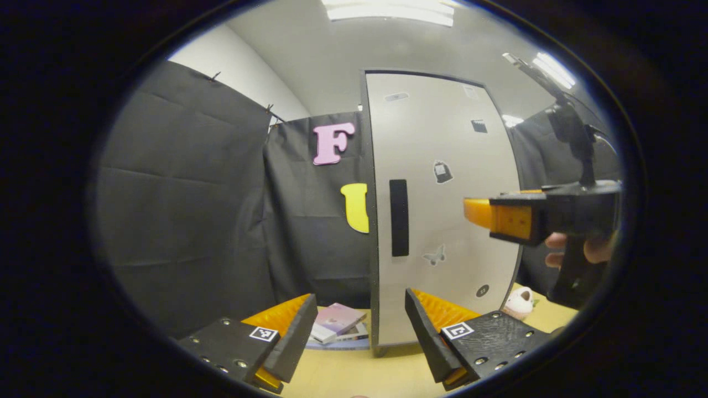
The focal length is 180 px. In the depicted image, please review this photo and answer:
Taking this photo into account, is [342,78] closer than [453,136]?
No

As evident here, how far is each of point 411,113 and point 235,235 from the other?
977 millimetres

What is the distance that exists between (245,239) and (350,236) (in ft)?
1.95

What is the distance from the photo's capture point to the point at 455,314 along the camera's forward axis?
0.08m

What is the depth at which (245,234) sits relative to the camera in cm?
83.6

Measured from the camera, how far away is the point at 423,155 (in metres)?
0.32

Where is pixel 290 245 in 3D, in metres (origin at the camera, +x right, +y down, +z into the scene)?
(-0.371, 0.295, 0.956)

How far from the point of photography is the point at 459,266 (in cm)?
30.0

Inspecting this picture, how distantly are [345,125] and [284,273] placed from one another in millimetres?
1160

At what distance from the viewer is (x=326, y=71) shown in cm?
167.1

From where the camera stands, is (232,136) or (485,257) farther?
(232,136)

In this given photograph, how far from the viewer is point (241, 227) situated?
0.83m

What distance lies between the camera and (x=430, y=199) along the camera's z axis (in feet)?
1.03

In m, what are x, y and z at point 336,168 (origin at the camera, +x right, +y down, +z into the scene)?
(-0.106, -0.229, 1.080)

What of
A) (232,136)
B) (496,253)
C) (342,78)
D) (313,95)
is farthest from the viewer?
(313,95)

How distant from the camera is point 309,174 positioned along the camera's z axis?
3.520 feet

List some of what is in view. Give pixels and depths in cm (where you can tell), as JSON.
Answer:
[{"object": "tall pale cabinet", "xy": [442, 232], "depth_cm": 30.8}, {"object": "black vertical handle", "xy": [399, 218], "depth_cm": 31.6}, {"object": "table", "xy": [354, 376]}]

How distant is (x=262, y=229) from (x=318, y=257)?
38.2 centimetres
